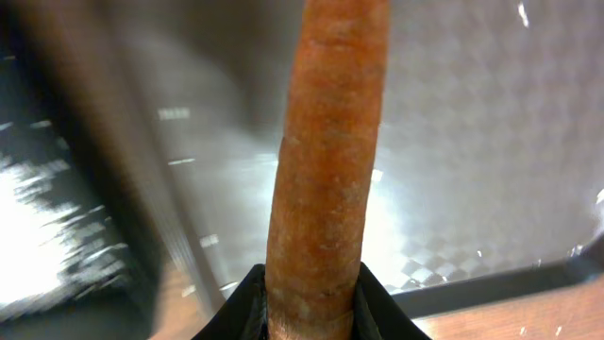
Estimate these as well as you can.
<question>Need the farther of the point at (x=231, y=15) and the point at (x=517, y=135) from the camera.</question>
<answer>the point at (x=517, y=135)</answer>
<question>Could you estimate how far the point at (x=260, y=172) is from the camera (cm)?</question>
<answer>17 cm</answer>
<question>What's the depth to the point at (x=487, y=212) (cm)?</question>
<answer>20 cm</answer>
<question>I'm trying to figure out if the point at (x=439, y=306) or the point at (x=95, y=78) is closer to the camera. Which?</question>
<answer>the point at (x=95, y=78)</answer>
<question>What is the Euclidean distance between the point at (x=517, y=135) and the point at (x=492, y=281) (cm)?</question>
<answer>12 cm</answer>
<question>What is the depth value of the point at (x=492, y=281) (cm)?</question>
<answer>23 cm</answer>
